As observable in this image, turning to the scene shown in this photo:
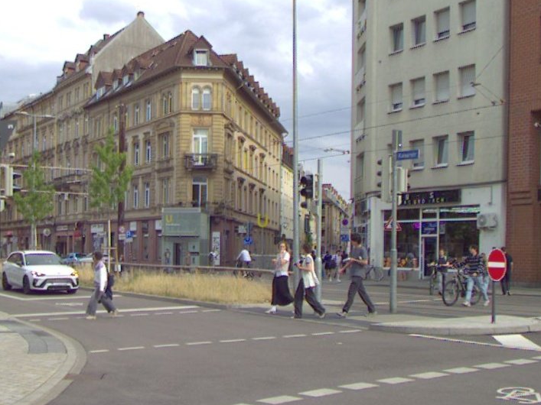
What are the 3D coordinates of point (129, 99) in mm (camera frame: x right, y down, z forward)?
(-12556, -8866, 67258)

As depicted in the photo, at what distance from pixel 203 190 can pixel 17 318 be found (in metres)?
50.4

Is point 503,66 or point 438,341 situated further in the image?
point 503,66

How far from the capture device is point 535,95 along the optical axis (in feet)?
115

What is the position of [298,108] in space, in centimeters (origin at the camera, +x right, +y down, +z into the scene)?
(66, -248, 2167)

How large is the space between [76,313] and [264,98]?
63932mm

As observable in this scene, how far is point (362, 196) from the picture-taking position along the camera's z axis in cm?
4492

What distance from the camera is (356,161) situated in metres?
47.0

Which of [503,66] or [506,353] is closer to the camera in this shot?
[506,353]

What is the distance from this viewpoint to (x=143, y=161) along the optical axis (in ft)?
212

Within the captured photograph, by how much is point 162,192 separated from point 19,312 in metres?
43.8

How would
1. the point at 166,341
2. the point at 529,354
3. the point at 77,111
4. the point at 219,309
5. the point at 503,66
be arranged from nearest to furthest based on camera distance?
the point at 529,354
the point at 166,341
the point at 219,309
the point at 503,66
the point at 77,111

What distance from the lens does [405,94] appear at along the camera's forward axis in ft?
134

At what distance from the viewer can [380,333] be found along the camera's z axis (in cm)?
1449

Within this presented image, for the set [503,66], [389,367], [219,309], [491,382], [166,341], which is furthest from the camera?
[503,66]

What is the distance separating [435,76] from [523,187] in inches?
286

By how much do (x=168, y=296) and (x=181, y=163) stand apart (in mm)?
37127

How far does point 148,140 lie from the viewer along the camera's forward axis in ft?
212

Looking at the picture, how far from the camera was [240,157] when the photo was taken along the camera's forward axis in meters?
68.7

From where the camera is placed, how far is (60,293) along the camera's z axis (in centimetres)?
2510

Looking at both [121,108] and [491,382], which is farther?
[121,108]

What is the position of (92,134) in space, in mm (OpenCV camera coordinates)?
(-17621, -6522, 73793)

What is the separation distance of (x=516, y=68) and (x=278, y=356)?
2787 cm
